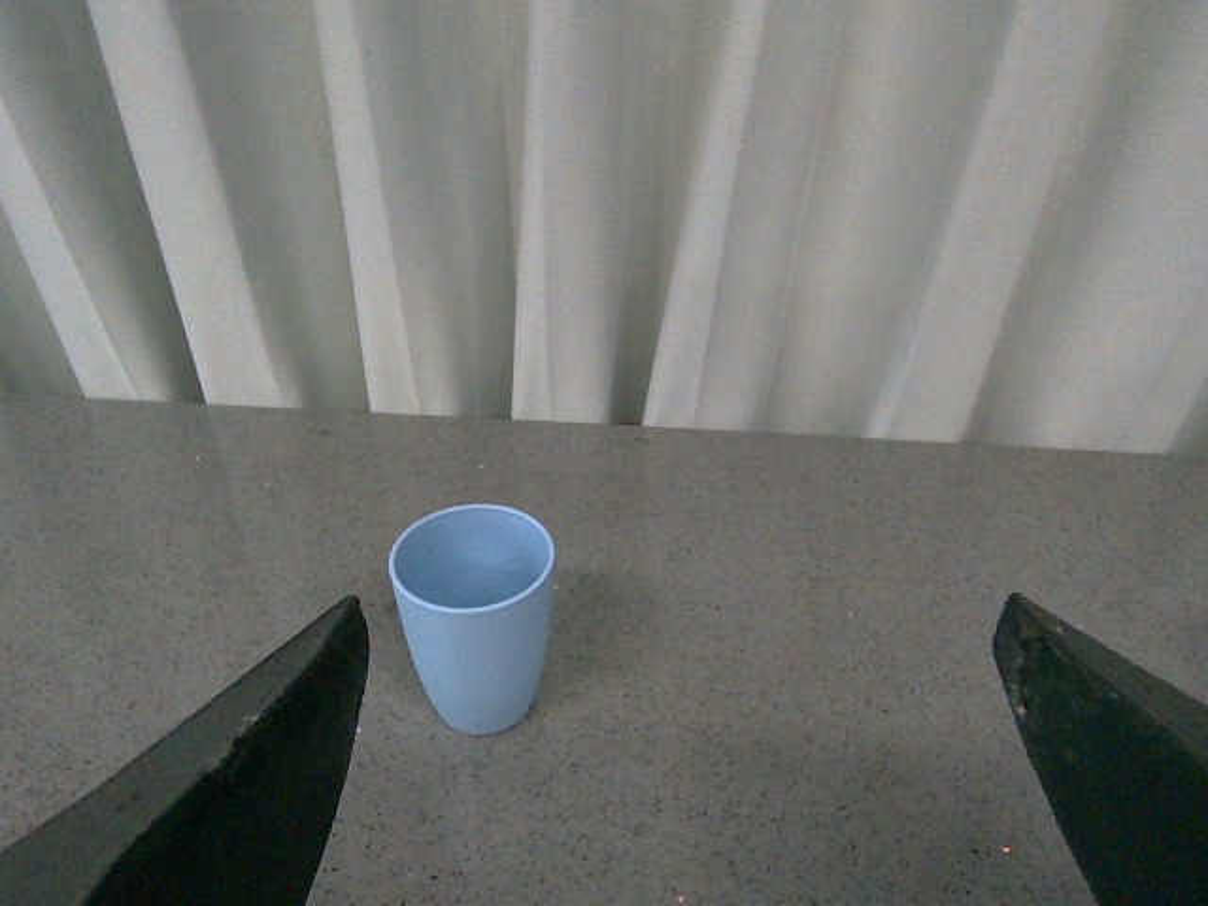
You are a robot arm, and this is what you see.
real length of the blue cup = 12.0 centimetres
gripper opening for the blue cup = 7.0 centimetres
